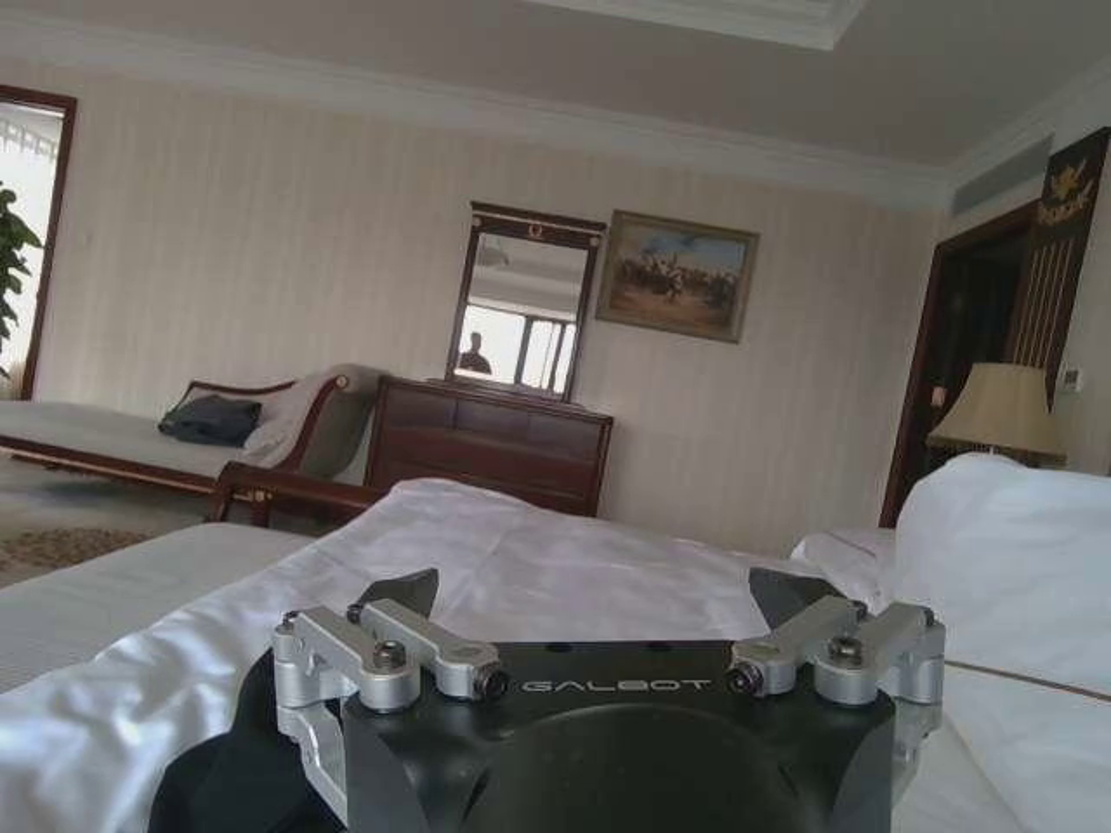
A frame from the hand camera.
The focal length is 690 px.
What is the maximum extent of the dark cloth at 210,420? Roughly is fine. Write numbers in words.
Forty-one centimetres.
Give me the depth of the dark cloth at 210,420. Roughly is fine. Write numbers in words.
Three hundred twenty-five centimetres.
